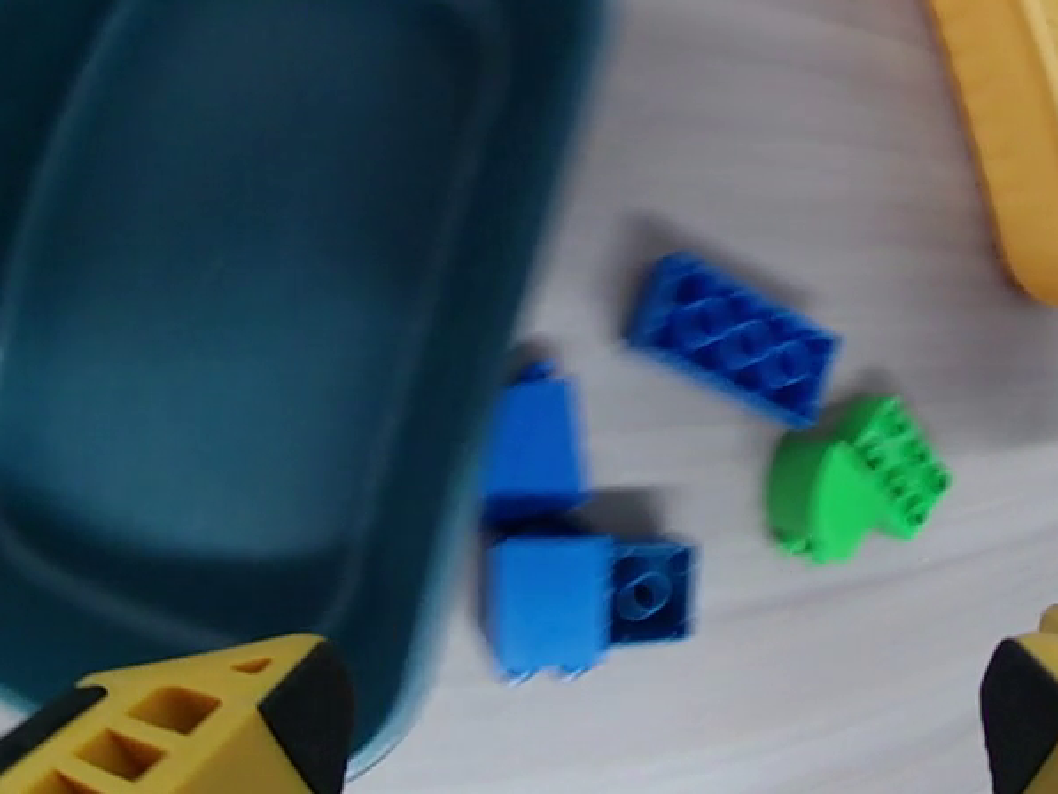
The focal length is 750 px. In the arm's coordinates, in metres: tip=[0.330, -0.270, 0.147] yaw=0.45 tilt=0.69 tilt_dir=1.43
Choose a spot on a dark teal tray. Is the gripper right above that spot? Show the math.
Dark teal tray: at (231, 261)
Spot straight below the gripper: (477, 556)
Gap right in the picture ~ -0.069 m
Gap up in the picture ~ 0.078 m
Picture right, in the arm's axes = (cos(yaw), sin(yaw)) = (cos(0.45), sin(0.45)) = (0.900, 0.435)
Picture up, in the arm's axes = (-sin(yaw), cos(yaw)) = (-0.435, 0.900)
Move = gap right * picture right + gap up * picture up = -0.069 * (0.900, 0.435) + 0.078 * (-0.435, 0.900) = (-0.096, 0.040) m
Target = tip + move = (0.330, -0.270) + (-0.096, 0.040) = (0.234, -0.230) m
Length of the move = sqrt((-0.096)**2 + 0.040**2) = 0.104 m
Lined up (within 0.02 m)? 0.104 >= 0.02, so no
